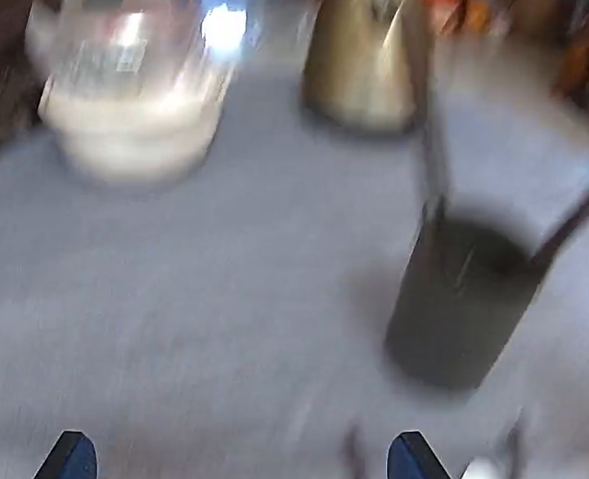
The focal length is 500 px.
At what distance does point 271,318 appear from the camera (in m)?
0.342

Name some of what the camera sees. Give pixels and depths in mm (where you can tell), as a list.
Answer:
- glass lid [129,91]
- gold kettle [366,46]: 527 mm
- table [158,320]: 328 mm
- dark round utensil holder [456,304]: 280 mm

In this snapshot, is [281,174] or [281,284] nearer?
[281,284]

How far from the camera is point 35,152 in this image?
1.599 feet

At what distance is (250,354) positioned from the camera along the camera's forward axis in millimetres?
315

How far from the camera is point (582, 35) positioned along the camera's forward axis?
2647 millimetres

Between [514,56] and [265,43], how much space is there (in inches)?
81.87

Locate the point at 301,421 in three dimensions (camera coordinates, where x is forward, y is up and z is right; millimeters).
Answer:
(279, -105, 5)

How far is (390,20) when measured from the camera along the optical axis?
0.510 meters

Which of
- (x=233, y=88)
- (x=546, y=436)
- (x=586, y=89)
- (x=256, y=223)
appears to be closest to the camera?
(x=546, y=436)

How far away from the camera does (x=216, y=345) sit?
12.47 inches

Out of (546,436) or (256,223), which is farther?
(256,223)

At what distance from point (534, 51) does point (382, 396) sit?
14.898 feet

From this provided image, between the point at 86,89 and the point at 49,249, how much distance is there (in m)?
0.151

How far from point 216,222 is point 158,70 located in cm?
14.5

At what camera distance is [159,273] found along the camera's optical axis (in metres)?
0.364

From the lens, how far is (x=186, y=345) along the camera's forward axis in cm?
31.3

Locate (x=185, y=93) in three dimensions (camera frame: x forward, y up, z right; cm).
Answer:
(42.7, 13.1, -9.4)
